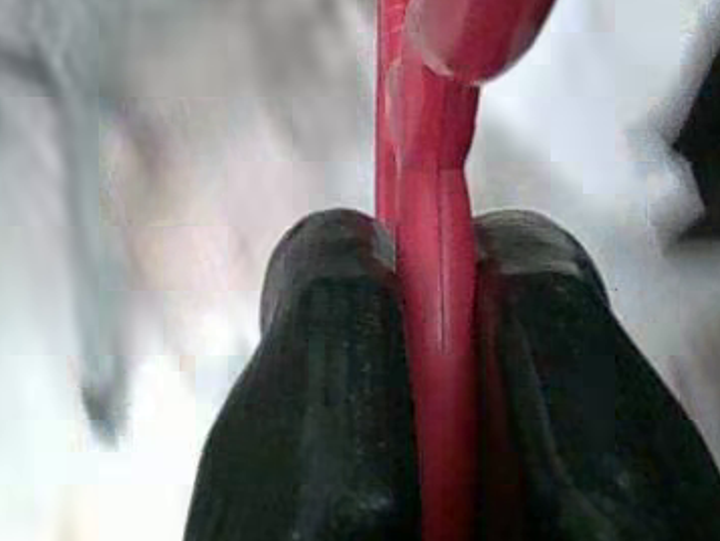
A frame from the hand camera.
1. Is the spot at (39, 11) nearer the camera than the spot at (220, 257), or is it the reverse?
spot at (39, 11)
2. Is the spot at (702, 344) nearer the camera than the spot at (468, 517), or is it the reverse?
spot at (468, 517)
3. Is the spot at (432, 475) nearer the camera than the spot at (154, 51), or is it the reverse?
spot at (432, 475)
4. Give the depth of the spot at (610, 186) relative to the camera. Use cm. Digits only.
73.9
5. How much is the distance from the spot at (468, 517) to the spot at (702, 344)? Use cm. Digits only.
67.4
